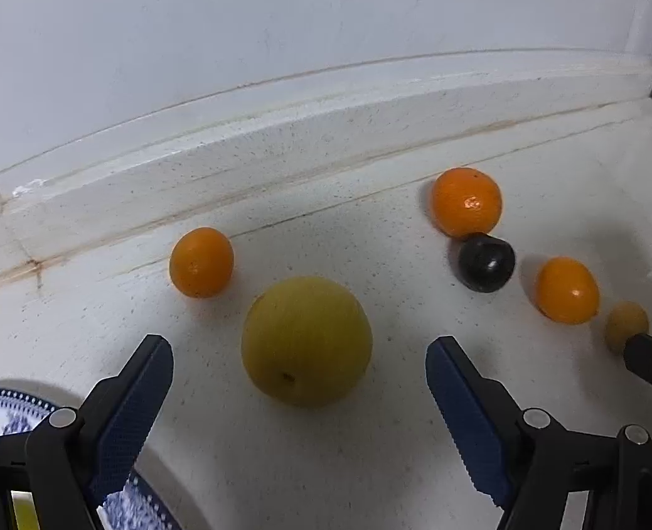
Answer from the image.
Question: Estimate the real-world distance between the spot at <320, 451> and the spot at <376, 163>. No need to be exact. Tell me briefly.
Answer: distance from the spot at <320, 451> to the spot at <376, 163> is roughly 7 in

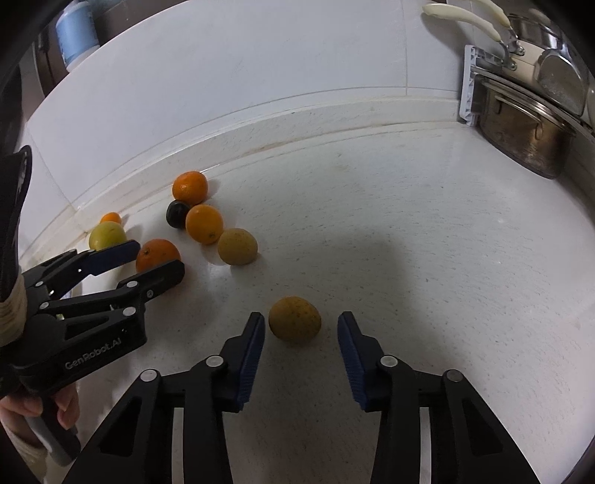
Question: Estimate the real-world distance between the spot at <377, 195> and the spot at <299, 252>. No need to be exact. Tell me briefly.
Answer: distance from the spot at <377, 195> to the spot at <299, 252> is roughly 4 in

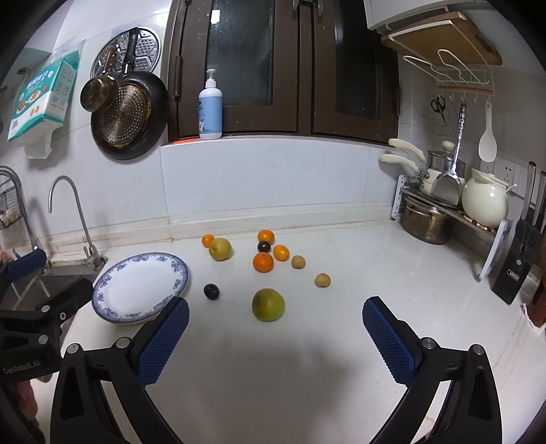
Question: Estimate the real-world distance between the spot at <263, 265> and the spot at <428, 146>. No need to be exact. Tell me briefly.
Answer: distance from the spot at <263, 265> to the spot at <428, 146> is roughly 29 in

